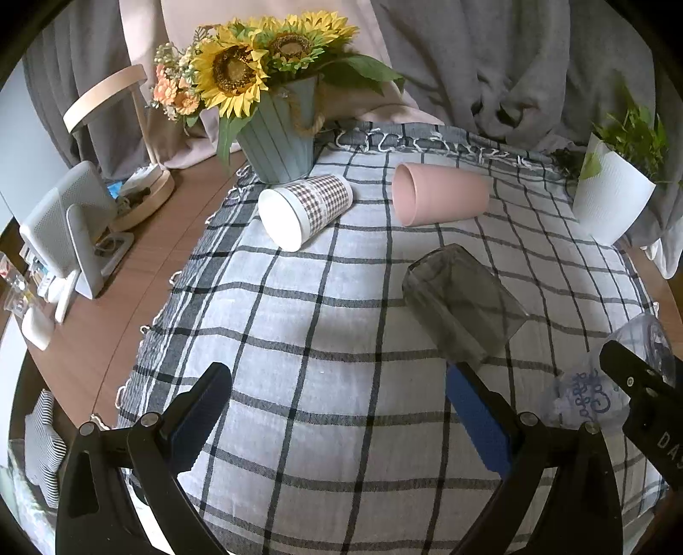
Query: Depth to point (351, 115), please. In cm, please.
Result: Close to 42.1 cm.
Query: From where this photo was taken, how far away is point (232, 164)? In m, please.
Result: Roughly 0.465 m.
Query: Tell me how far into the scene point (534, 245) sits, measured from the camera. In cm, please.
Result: The camera is 26.8 cm from point (534, 245).
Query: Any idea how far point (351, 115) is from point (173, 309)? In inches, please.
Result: Just about 17.5 in.
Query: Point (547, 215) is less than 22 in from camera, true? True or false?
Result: true
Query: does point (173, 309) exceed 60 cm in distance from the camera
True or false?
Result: false
